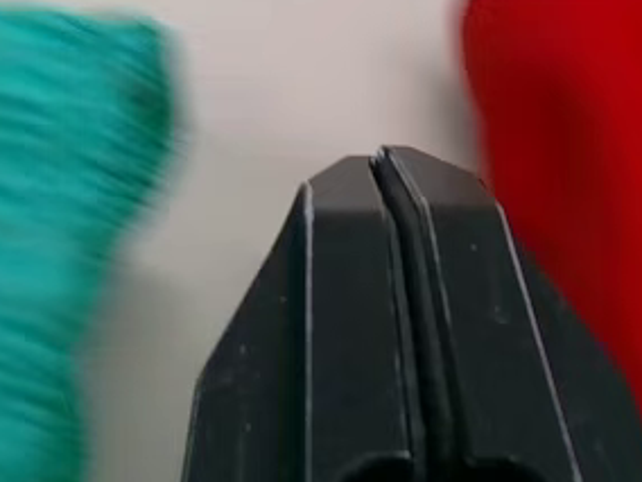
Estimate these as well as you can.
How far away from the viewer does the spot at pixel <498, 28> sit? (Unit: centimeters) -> 12.6 cm.
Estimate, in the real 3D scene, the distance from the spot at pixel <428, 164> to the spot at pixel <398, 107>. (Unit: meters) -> 0.055 m.
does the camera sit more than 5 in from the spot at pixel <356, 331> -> No.
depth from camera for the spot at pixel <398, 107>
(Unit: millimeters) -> 135 mm.
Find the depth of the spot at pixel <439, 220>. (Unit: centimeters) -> 7.0 cm.
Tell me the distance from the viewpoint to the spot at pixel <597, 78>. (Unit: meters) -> 0.116 m.
